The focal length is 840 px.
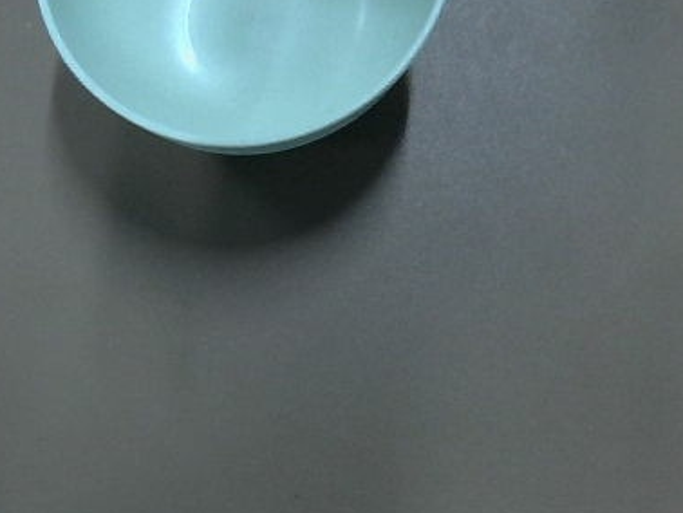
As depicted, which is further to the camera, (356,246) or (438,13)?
(356,246)

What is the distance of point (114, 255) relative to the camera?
0.309 meters

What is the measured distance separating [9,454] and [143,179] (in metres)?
0.114

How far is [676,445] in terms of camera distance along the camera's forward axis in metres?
0.296

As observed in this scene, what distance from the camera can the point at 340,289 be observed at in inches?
12.05

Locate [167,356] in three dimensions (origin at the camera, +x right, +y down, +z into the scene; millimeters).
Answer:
(-64, 37, 302)

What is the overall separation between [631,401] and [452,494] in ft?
0.230

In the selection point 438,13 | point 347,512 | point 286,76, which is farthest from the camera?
point 286,76

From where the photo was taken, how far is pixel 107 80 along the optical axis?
0.273m

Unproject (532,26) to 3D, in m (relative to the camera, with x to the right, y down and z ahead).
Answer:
(0.070, -0.085, 0.324)

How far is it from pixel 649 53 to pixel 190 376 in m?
0.205

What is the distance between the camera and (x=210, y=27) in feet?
1.039

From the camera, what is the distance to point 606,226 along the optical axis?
12.21 inches

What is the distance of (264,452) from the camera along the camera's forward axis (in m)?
0.296

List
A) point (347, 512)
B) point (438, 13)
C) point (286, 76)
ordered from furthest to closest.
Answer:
point (286, 76), point (347, 512), point (438, 13)

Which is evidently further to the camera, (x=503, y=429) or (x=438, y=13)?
(x=503, y=429)

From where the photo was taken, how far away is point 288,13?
31.9 centimetres

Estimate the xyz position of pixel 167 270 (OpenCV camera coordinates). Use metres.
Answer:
(-0.065, 0.005, 0.308)

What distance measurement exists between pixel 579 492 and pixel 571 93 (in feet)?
0.471

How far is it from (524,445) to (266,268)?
0.112 meters

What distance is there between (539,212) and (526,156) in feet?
0.070

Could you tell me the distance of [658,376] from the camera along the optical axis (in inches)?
11.82
